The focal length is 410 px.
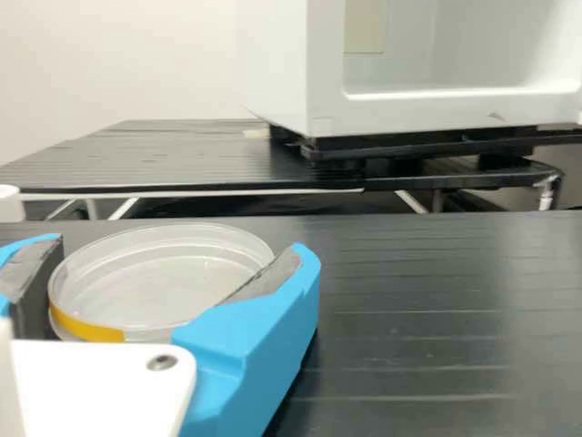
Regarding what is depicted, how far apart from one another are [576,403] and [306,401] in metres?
0.08

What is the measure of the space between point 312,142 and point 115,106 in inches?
31.41

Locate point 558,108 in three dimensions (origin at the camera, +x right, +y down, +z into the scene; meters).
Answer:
(0.273, -0.111, 0.420)

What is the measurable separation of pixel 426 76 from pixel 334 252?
0.59 m

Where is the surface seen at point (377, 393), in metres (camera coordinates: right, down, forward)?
(0.027, 0.055, 0.129)

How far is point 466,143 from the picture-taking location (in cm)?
40.9

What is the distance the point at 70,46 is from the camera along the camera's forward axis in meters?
0.96

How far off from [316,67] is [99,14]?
0.81 meters

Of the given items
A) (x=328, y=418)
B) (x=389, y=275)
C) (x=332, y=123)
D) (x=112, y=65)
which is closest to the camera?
(x=328, y=418)

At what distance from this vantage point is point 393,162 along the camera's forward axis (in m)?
0.42

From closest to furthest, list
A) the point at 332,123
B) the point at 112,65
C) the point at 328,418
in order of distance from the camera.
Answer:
1. the point at 328,418
2. the point at 332,123
3. the point at 112,65

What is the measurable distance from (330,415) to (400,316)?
0.201 feet

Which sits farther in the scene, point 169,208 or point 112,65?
point 112,65

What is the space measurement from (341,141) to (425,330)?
10.11 inches

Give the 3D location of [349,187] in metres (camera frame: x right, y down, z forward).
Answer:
(0.057, -0.030, 0.395)

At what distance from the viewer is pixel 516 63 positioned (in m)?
0.51

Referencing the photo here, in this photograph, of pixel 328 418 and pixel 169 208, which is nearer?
pixel 328 418

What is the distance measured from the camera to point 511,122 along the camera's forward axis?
418mm

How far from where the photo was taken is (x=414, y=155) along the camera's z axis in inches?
15.59

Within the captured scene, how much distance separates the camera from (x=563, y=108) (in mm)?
420

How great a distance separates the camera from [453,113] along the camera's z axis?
402 millimetres

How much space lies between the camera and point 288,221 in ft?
0.89
